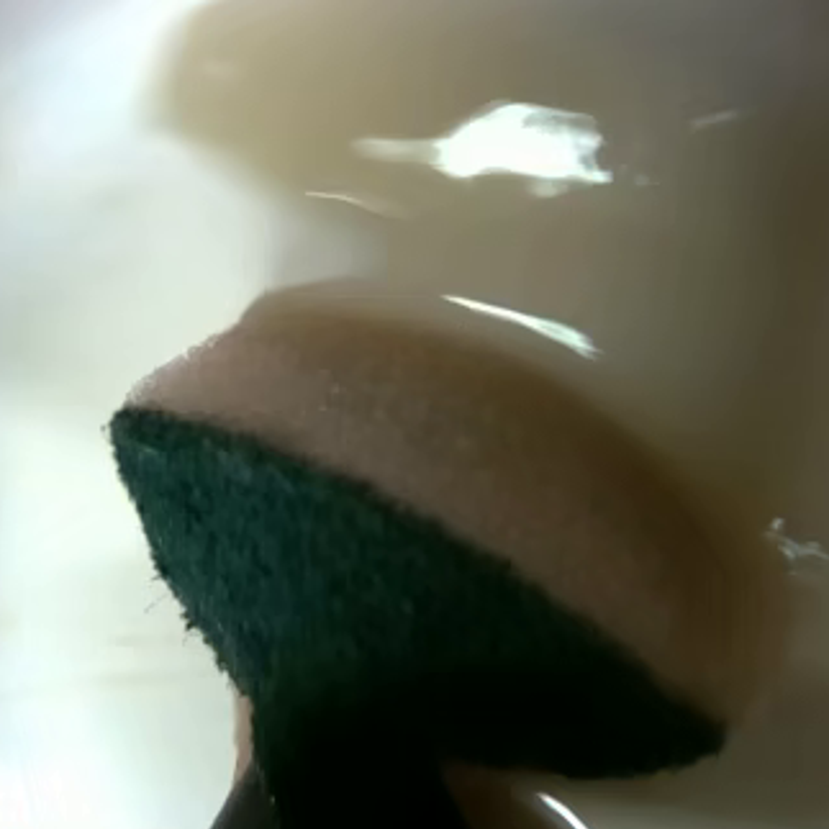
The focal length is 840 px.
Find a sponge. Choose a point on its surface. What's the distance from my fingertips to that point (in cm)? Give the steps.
Where the fingertips would meet: at (337, 764), depth ≈ 9.5 cm
Sponge: at (445, 573), depth ≈ 7.6 cm
Ahead = object depth − fingertip depth = 7.6 − 9.5 = -1.9 cm
Right of the fingertips ≈ 1.0 cm
Down from the fingertips ≈ -2.4 cm
Total distance = √(ahead² + right² + down²) = √((-1.9)² + 1.0² + (-2.4)²) = 3.2 cm
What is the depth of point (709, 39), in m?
0.063
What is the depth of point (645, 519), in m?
0.078
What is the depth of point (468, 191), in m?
0.075
